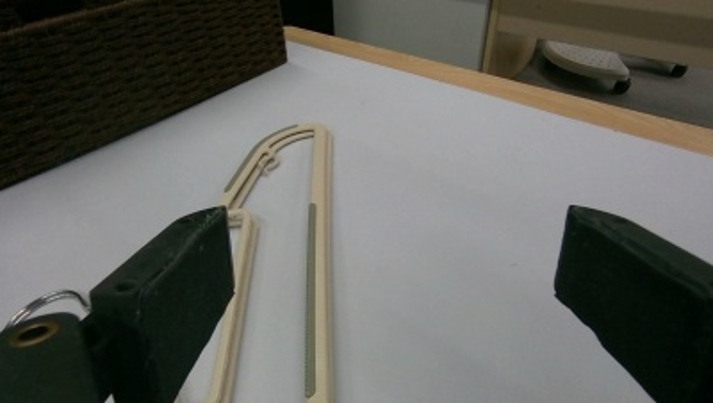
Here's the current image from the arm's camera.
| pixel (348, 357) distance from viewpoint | 226 millimetres |
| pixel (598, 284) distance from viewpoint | 87 millimetres |
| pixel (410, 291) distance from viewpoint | 256 millimetres |
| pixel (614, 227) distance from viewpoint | 85 millimetres |
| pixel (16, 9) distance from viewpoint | 508 millimetres |
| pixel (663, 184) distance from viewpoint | 317 millimetres |
